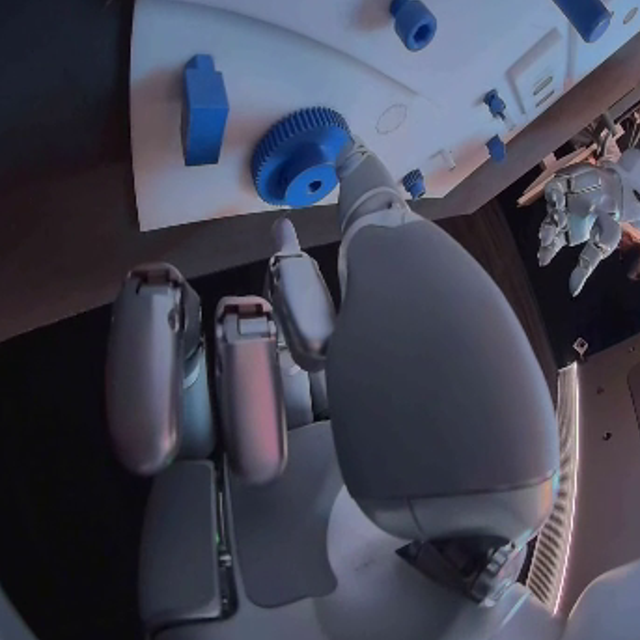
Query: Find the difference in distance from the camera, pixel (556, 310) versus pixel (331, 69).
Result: 183.7 centimetres
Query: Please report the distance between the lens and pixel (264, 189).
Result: 12.8 centimetres
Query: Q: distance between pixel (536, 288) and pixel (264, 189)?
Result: 301.3 centimetres
